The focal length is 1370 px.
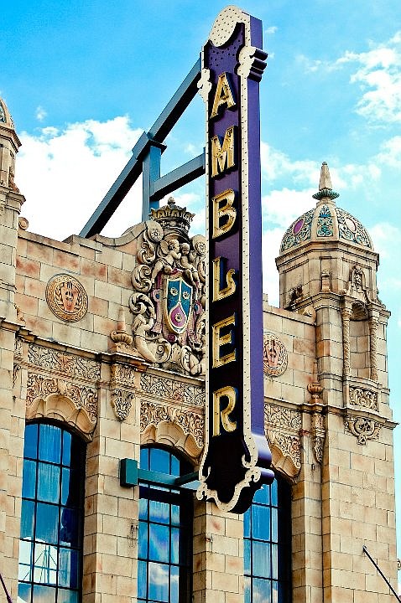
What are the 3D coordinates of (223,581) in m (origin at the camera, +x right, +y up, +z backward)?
(0.48, -5.84, -28.62)

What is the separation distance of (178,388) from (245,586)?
4.54 meters

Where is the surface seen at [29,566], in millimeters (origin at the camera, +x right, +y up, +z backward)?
(-3297, -5128, -26547)

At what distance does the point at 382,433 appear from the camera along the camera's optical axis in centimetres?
3266

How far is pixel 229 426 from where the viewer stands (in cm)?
2623

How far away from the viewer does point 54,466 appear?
27656 millimetres

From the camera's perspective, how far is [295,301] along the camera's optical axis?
109 feet

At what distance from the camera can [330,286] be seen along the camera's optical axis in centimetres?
3284

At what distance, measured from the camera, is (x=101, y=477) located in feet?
90.1

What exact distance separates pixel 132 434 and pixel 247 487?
3.72m

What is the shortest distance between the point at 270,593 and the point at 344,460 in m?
3.53

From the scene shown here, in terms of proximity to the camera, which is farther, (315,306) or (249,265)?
(315,306)

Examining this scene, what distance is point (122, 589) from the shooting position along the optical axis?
27.0 meters

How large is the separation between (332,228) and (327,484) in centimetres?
634

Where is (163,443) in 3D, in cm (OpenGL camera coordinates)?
(-79, -301, -2911)

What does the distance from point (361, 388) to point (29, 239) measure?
30.0ft

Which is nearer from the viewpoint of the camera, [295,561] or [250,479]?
[250,479]

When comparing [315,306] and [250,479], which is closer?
[250,479]

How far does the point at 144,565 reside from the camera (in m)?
28.2

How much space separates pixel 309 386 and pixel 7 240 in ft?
27.9

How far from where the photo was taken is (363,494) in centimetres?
3155
